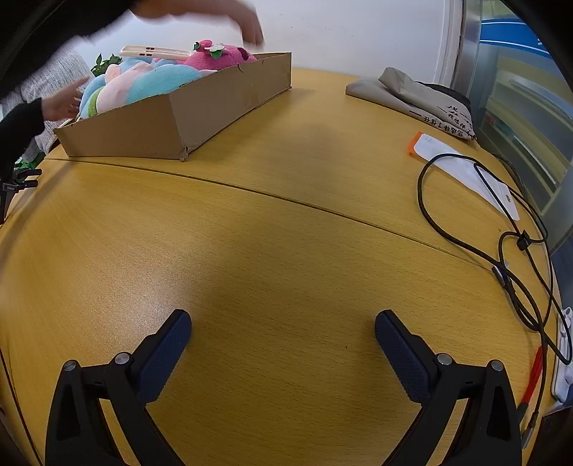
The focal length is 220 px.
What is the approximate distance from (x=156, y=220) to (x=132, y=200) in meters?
0.054

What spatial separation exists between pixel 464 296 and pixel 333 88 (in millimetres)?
508

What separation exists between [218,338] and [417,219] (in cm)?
17.0

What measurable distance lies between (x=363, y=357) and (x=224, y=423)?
0.258 feet

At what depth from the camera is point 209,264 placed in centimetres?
13.4

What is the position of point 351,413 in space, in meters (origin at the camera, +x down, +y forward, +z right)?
(0.081, 0.082, 0.033)

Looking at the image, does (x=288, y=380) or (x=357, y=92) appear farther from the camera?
(x=357, y=92)

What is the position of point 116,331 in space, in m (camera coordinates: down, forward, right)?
(0.053, 0.103, -0.107)

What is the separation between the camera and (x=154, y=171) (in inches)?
7.96

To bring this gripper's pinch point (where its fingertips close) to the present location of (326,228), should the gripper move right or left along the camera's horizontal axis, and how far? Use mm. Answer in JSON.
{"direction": "right", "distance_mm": 28}

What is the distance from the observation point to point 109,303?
113 millimetres

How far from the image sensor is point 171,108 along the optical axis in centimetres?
16.2

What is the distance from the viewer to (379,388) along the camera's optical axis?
8.9 cm

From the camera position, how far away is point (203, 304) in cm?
11.8

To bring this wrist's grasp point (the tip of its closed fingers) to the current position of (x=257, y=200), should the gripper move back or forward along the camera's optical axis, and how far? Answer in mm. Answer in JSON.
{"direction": "forward", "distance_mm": 39}

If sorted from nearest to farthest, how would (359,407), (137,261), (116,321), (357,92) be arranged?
(359,407)
(116,321)
(137,261)
(357,92)

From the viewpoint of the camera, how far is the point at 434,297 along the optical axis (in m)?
0.118

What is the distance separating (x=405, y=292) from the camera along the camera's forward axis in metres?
0.121

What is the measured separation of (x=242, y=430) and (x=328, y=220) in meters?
0.143

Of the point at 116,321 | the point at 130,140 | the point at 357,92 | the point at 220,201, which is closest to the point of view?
the point at 116,321

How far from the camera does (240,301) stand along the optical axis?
0.392 ft

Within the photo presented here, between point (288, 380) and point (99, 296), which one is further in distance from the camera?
point (99, 296)

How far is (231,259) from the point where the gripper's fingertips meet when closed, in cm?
4.6

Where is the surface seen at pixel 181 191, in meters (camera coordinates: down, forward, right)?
(-0.051, 0.178, -0.092)

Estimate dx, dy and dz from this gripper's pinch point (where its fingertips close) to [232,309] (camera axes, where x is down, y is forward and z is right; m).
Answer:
(-0.002, -0.013, -0.029)

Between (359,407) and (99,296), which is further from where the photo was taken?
(99,296)

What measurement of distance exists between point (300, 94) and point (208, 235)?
1.229 ft
